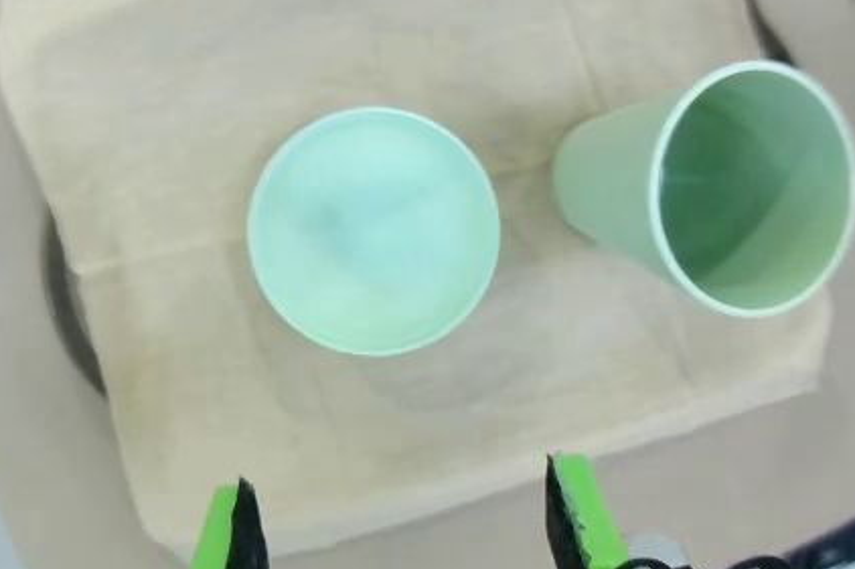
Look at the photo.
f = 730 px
would the pale green bowl at (375, 209) be more than 230 mm across
(yes/no)
No.
Along the viewing direction, how far away is the pale green bowl at (375, 209)?
380 mm.
